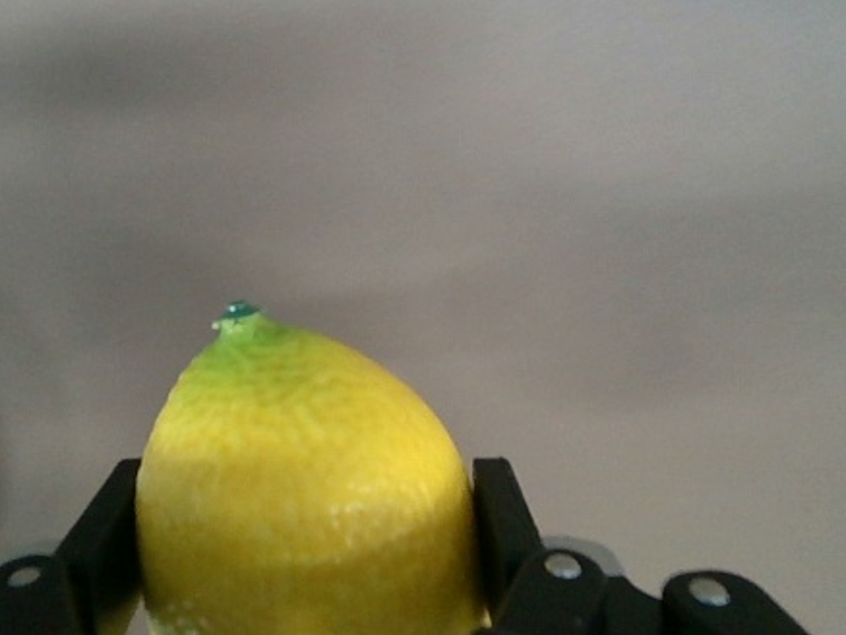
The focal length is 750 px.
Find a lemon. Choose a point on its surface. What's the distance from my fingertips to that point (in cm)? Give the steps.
Where the fingertips would meet: at (315, 482), depth ≈ 16.4 cm
Lemon: at (306, 535), depth ≈ 11.7 cm
Ahead = object depth − fingertip depth = 11.7 − 16.4 = -4.7 cm
Right of the fingertips ≈ 0.2 cm
Down from the fingertips ≈ -0.9 cm
Total distance = √(ahead² + right² + down²) = √((-4.7)² + 0.2² + (-0.9)²) = 4.8 cm
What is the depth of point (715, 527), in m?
0.28
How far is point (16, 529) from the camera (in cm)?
31.6
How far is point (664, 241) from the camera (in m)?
0.25
